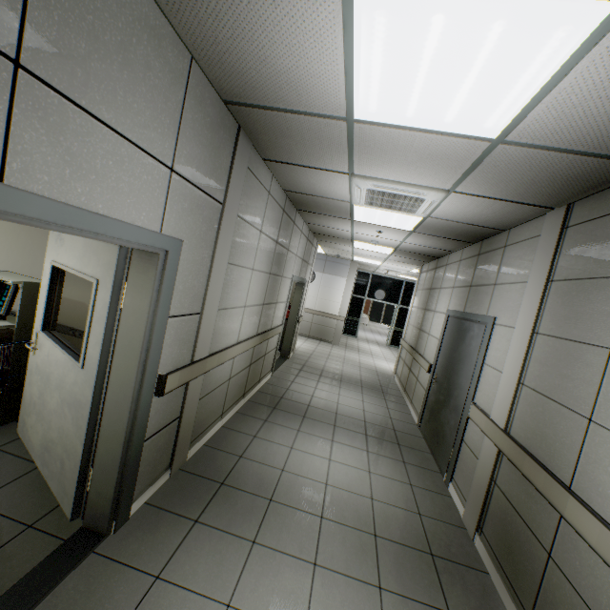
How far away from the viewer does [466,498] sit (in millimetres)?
3322

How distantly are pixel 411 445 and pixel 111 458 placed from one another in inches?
162

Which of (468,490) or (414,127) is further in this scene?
(468,490)

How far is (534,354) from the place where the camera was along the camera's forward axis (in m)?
2.76

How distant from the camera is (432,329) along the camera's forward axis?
6.16 m

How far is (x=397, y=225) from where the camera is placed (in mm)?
4809

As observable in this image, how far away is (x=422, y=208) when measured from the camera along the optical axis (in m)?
3.55

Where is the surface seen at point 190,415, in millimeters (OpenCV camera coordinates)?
(-1136, 1088, 3016)

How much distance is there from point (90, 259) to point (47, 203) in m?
1.24

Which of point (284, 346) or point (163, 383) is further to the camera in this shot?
point (284, 346)

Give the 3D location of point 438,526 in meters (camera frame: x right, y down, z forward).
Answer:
(1.35, 2.23, 3.07)

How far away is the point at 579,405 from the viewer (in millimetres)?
2125

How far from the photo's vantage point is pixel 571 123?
1.72m

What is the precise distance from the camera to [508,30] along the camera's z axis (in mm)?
1264

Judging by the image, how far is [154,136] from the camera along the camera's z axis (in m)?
1.76

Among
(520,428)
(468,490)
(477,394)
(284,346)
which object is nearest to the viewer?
(520,428)

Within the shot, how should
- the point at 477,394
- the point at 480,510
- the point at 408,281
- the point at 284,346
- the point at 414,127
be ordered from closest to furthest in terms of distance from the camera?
the point at 414,127 < the point at 480,510 < the point at 477,394 < the point at 284,346 < the point at 408,281

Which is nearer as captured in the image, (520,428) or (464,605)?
(464,605)

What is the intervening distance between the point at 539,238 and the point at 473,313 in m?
1.50

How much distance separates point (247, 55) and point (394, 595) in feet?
12.3

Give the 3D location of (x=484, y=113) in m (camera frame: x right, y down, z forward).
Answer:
(1.06, -1.13, 1.80)

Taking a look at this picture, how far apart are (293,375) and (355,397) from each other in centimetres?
147

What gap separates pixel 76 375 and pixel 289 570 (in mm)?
2155
